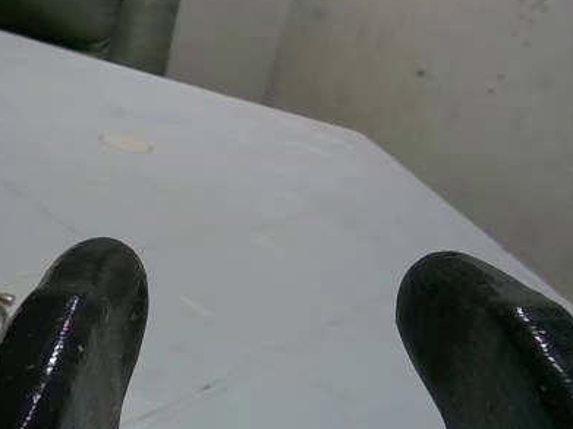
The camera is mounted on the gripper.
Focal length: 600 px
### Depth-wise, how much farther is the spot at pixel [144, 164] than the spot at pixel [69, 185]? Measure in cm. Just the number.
9.0

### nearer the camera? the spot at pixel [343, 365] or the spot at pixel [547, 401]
spot at pixel [547, 401]

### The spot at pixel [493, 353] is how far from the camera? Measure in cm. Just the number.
7.8

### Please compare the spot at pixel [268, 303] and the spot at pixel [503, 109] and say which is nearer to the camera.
spot at pixel [268, 303]

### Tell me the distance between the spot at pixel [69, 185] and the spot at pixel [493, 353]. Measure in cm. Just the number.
35.3

